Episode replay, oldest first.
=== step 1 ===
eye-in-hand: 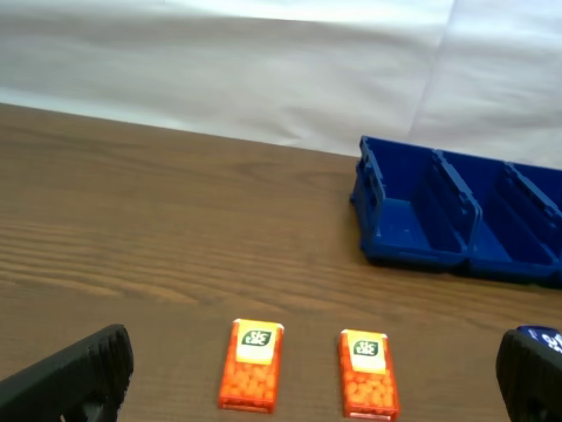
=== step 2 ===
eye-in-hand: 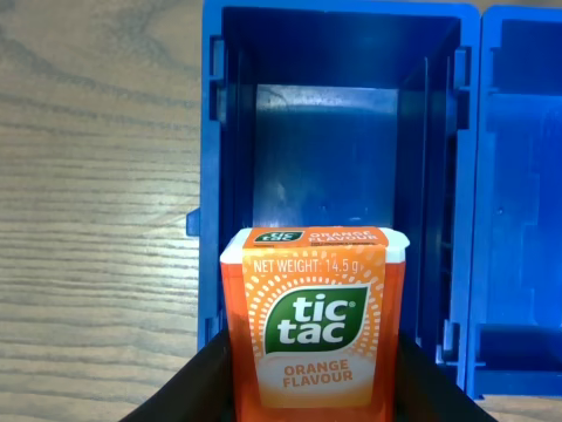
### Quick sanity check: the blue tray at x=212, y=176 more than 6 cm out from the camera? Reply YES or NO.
YES.

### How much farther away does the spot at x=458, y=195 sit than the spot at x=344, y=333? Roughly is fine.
5 cm.

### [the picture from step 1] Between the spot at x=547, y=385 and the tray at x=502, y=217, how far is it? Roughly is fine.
45 cm.

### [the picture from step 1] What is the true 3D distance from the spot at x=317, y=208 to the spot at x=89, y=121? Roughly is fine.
38 cm.

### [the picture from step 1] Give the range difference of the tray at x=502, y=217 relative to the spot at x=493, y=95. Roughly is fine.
-10 cm.

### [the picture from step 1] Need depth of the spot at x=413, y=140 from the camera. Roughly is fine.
59 cm.

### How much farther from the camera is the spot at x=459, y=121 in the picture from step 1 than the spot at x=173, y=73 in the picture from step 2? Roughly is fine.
36 cm.

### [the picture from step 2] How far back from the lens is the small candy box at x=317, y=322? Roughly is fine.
8 cm.

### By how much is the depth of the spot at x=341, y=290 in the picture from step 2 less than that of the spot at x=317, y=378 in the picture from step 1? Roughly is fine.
20 cm.

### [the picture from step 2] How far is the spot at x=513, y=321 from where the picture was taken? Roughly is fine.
21 cm.

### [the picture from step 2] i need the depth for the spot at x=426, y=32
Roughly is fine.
14 cm.

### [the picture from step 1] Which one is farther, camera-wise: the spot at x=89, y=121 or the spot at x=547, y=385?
The spot at x=89, y=121.

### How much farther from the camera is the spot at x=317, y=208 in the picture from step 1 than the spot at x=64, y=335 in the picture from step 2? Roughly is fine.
25 cm.

